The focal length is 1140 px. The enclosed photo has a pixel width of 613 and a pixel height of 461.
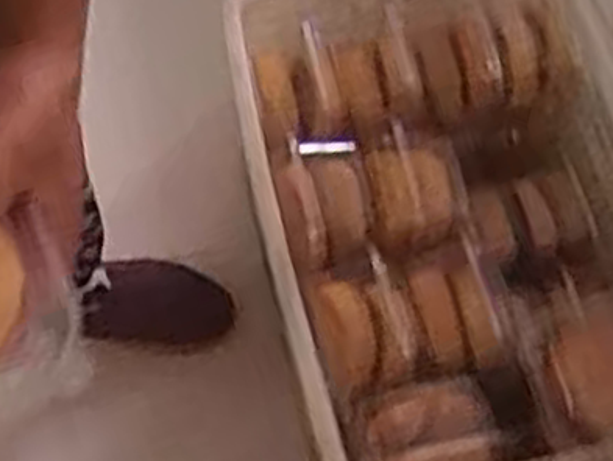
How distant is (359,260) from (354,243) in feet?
0.058

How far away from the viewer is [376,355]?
992 mm

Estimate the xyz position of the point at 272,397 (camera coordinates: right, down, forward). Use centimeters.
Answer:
(-3.5, 17.3, 117.6)

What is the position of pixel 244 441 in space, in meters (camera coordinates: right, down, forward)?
(-0.063, 0.215, 1.161)

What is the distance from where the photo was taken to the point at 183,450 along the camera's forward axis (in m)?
1.174

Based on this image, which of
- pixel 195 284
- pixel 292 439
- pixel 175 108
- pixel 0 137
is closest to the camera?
pixel 0 137

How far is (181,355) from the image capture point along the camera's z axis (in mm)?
1231

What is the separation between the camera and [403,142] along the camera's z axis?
1.080 meters

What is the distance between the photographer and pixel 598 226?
3.746ft

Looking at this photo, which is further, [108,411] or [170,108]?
[170,108]

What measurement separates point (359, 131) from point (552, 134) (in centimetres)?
23.7

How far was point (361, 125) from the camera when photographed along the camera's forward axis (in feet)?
3.631

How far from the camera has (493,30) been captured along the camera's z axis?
1.163 metres

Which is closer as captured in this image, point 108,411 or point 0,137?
point 0,137

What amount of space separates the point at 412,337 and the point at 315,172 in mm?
189

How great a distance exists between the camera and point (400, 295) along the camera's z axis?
3.303 feet

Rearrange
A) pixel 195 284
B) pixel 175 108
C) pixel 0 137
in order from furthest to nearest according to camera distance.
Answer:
pixel 175 108 > pixel 195 284 > pixel 0 137

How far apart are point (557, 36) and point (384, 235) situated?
0.308m

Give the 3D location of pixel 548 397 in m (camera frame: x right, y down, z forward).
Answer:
(0.216, 0.150, 1.009)

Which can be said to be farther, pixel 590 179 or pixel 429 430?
pixel 590 179

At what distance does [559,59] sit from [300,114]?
280 millimetres

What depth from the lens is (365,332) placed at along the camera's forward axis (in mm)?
1003

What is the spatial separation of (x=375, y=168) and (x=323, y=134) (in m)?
0.064
